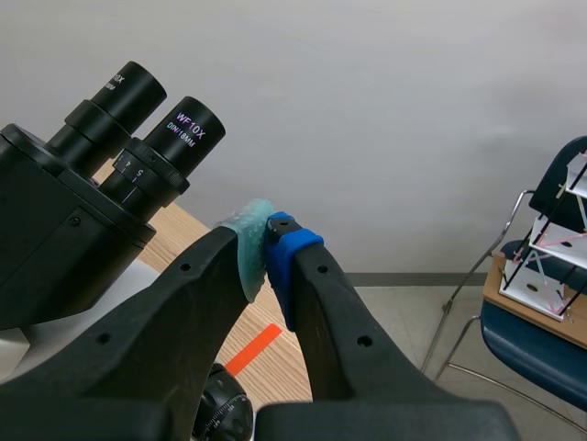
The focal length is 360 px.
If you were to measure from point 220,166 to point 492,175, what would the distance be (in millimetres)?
927

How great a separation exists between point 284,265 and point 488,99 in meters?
1.17

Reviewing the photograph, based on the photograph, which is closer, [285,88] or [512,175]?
[285,88]

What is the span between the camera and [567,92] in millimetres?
1063

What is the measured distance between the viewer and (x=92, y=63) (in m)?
0.87

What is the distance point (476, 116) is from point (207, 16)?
811 mm

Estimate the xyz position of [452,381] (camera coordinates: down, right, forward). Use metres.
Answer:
(0.586, 0.551, 1.278)

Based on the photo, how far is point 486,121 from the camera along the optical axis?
1.10 m

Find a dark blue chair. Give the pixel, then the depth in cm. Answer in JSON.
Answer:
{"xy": [541, 332], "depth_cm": 94.0}

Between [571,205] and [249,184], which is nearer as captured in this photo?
[571,205]

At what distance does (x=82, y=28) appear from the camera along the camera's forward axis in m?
0.81

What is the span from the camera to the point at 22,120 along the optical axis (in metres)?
0.94

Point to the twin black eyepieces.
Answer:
(184, 134)

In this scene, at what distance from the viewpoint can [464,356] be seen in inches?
53.85

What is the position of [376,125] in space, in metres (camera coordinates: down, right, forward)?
(-0.277, 0.229, 1.068)

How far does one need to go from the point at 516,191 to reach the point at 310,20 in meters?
0.97

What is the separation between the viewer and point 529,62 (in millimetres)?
990

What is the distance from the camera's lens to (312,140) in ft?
3.53
